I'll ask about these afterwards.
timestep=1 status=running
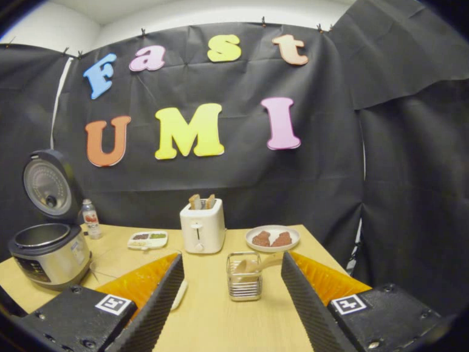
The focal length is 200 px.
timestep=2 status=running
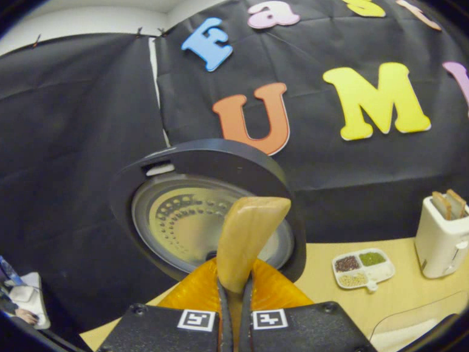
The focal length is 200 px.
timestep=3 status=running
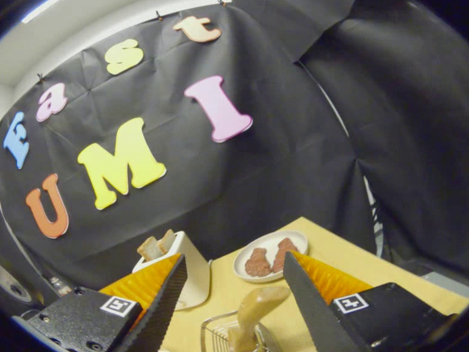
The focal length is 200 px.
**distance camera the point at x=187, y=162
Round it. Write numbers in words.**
twenty-seven inches

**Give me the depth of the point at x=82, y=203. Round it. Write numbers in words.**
twenty-five inches

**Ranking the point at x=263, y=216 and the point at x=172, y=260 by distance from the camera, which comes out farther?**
the point at x=263, y=216

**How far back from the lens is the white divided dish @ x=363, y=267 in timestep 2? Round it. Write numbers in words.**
fifteen inches

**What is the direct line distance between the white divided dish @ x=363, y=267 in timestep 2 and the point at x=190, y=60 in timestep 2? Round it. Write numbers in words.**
forty-six inches

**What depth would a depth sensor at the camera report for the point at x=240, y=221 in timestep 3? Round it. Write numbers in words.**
twenty-eight inches

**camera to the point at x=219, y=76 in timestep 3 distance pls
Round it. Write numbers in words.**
twenty-eight inches

